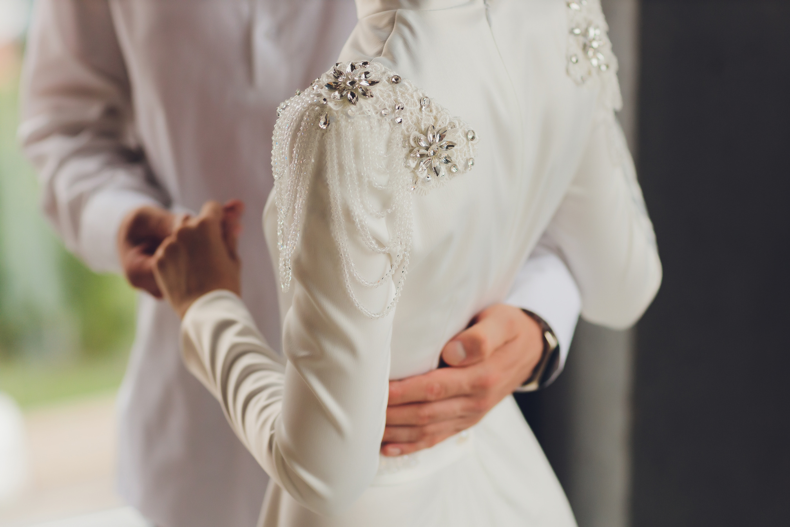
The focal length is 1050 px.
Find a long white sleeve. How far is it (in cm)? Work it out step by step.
Location: (317, 372)
Edge pixels: (312, 509), (317, 164)
Apparent size = √((317 - 312)² + (509 - 164)²) = 345 px
Real size ≈ 25.7 cm
Depth = focal length · real size / apparent size = 1050 · 25.7 / 345 = 78.2 cm
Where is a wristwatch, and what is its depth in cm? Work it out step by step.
Location: (545, 357)
Edge pixels: (539, 389), (545, 321)
Apparent size = √((545 - 539)² + (389 - 321)²) = 68 px
Real size ≈ 6.4 cm
Depth = focal length · real size / apparent size = 1050 · 6.4 / 68 = 98.8 cm
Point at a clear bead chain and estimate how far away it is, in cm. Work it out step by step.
Location: (362, 165)
Edge pixels: (355, 305), (378, 63)
Apparent size = √((378 - 355)² + (305 - 63)²) = 243 px
Real size ≈ 17.2 cm
Depth = focal length · real size / apparent size = 1050 · 17.2 / 243 = 74.3 cm
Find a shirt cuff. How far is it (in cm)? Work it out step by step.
Location: (549, 297)
Edge pixels: (533, 254), (562, 370)
Apparent size = √((562 - 533)² + (370 - 254)²) = 120 px
Real size ≈ 11.4 cm
Depth = focal length · real size / apparent size = 1050 · 11.4 / 120 = 99.8 cm
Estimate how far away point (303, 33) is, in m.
1.135
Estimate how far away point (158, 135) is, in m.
1.208
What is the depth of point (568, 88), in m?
0.872
